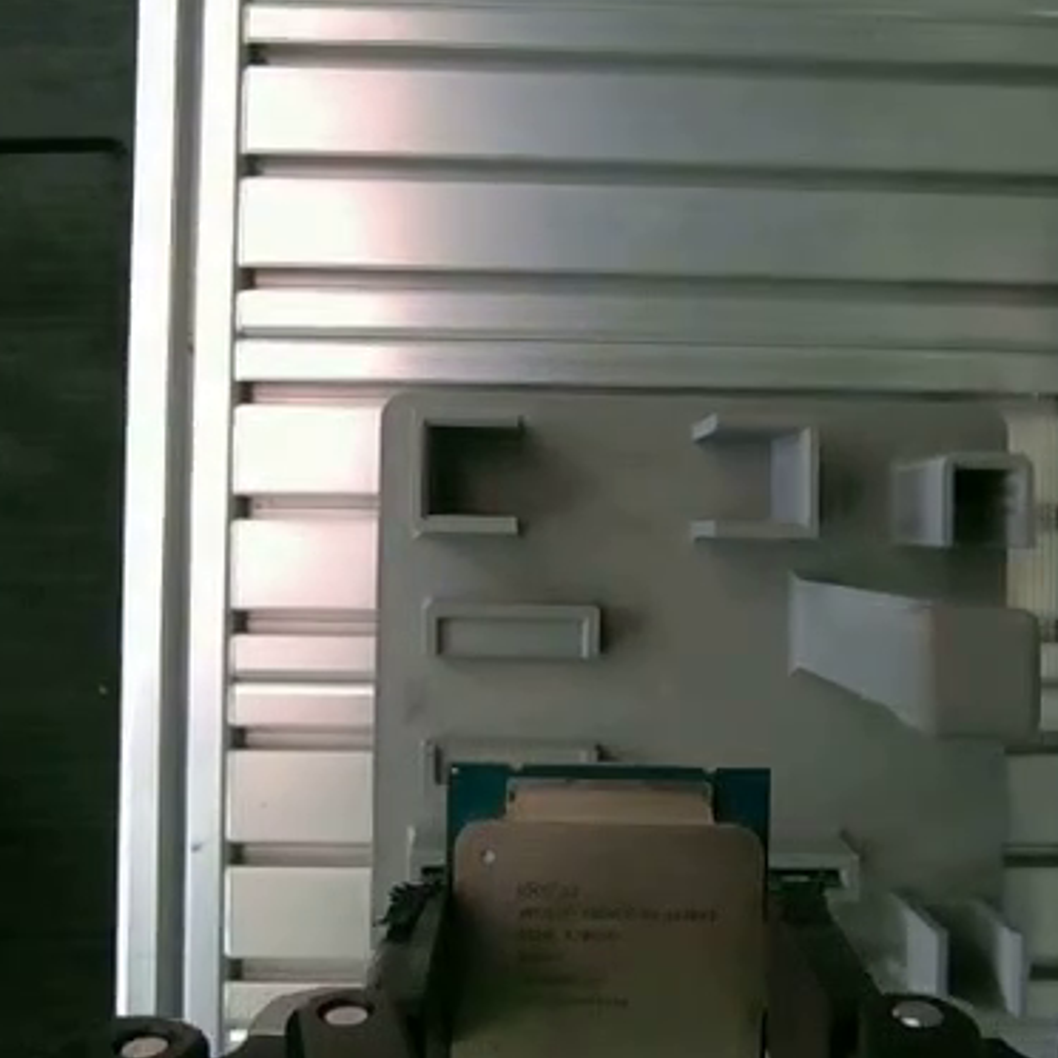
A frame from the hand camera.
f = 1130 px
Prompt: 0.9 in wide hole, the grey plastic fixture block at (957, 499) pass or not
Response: No

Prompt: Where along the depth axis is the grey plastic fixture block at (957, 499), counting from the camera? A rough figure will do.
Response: 38 cm

